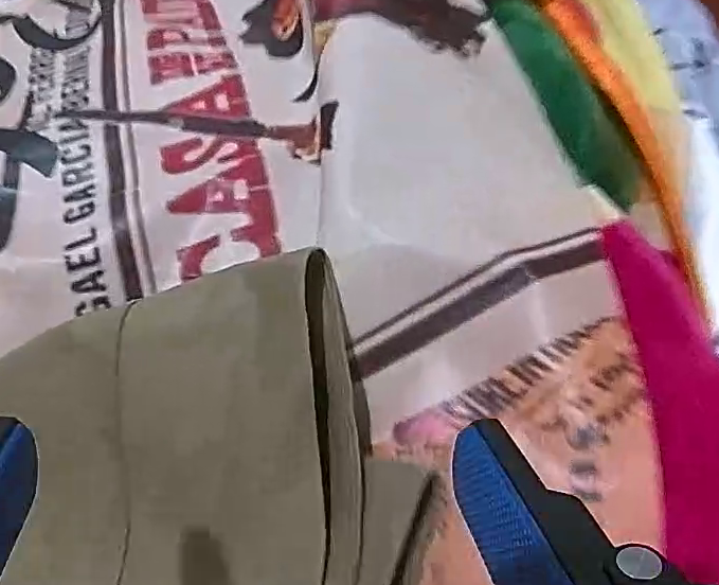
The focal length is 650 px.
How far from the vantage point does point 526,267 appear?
0.634ft

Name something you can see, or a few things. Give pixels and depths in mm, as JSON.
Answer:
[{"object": "pants", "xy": [135, 517], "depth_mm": 170}]

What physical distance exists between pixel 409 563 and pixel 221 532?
0.05 meters

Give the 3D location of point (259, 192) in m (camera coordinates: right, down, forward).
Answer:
(-0.036, -0.037, 0.235)

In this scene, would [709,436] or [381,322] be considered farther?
[381,322]

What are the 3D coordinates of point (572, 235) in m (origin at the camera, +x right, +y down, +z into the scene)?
(0.069, -0.017, 0.202)

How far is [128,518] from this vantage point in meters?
0.17

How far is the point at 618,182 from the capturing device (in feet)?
0.77

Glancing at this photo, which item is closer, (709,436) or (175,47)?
(709,436)

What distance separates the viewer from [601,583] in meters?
0.07

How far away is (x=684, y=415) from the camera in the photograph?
170 millimetres

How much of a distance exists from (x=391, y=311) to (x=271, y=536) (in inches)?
2.97

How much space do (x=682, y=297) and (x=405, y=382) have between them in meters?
0.10

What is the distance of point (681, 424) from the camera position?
169 mm

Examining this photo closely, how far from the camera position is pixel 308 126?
0.25 meters

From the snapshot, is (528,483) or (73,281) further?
(73,281)

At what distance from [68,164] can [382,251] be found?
0.13 metres

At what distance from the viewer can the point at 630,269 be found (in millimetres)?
203
